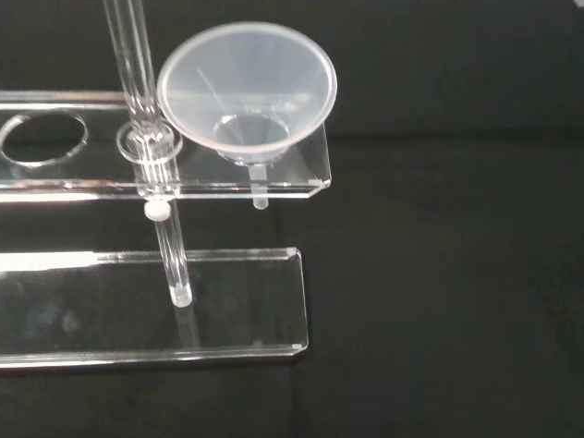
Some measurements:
Find an upright rod and give the pixel.

(142, 116)

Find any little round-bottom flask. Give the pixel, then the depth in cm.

not in frame

Point (147, 395) is how far from point (547, 426) in cm? Just the number.

29.2

The funnel at (246, 89) is how far from the camera in cm? Just the number.

32.1

Can the camera see the shelf right now?

yes

